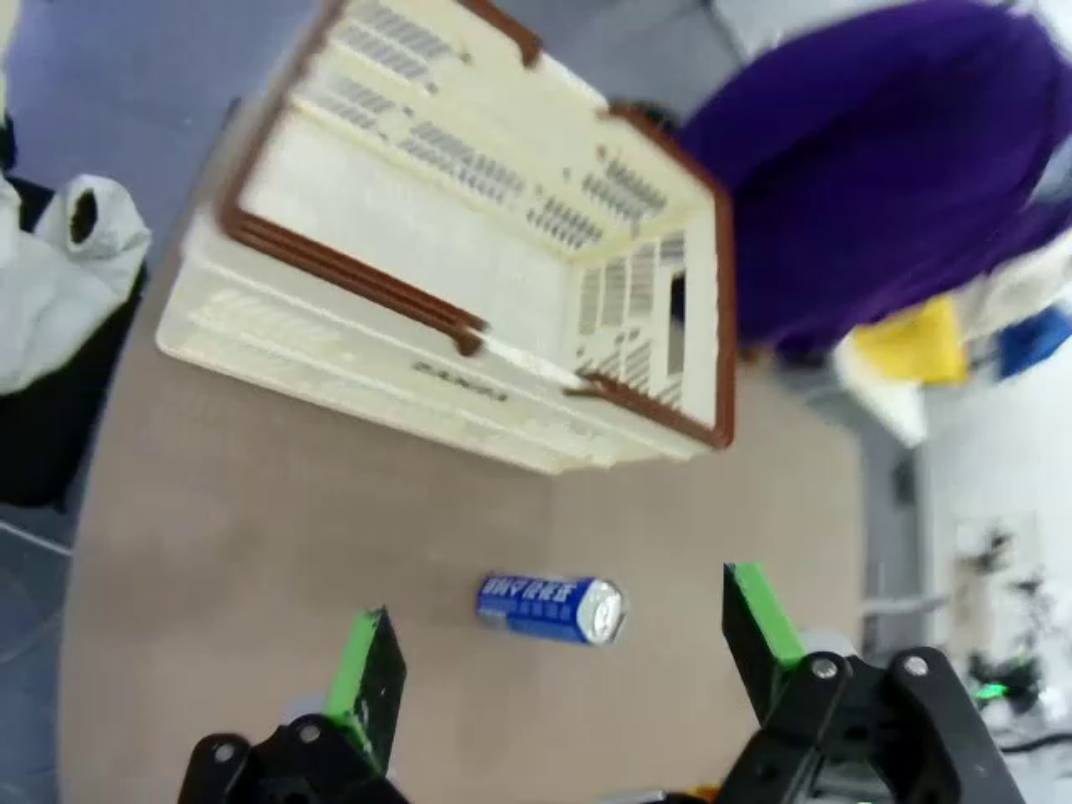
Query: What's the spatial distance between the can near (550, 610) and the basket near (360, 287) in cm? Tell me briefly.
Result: About 27.6 centimetres.
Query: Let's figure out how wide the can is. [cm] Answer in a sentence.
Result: It measures about 4.7 centimetres.
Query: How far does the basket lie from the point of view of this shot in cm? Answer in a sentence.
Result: The camera is 26.4 centimetres from the basket.
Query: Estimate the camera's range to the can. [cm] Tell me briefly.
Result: Roughly 43.4 centimetres from the viewpoint.
